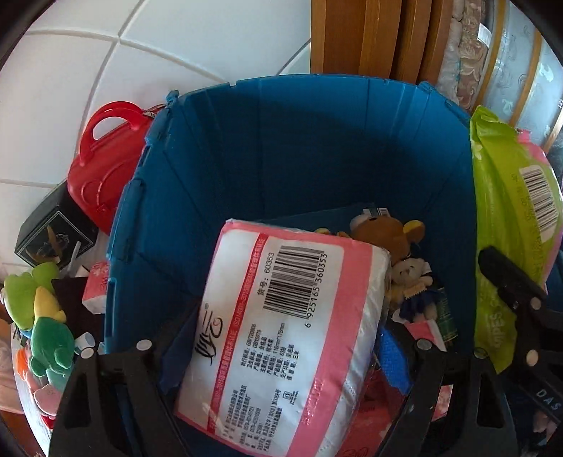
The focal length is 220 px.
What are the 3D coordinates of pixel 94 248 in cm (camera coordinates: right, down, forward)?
(-49.7, 4.7, 42.5)

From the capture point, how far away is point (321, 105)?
238 millimetres

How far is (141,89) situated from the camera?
0.330 meters

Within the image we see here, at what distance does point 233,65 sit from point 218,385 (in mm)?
515

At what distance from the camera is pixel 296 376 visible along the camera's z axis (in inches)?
3.01

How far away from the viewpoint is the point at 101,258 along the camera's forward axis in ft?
1.326

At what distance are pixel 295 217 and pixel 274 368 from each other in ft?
1.061

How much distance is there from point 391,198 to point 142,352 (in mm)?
406

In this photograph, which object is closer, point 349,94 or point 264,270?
point 264,270

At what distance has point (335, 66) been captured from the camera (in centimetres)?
39.5

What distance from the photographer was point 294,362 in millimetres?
79

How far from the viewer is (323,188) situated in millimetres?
353

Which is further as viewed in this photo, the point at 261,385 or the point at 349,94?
the point at 349,94

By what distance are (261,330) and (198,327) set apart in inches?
1.19

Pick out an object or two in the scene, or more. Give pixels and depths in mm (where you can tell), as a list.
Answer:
- small white bear (411,280)
- red toy suitcase (103,169): 304 mm
- pink-and-white tissue pack (278,337): 84 mm
- black box (53,230)
- open blue bin (301,140)
- brown plush bear (386,233)

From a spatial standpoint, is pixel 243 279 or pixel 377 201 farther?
pixel 377 201

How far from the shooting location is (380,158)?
12.29 inches

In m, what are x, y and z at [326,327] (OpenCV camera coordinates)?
(0.019, 0.041, 0.083)
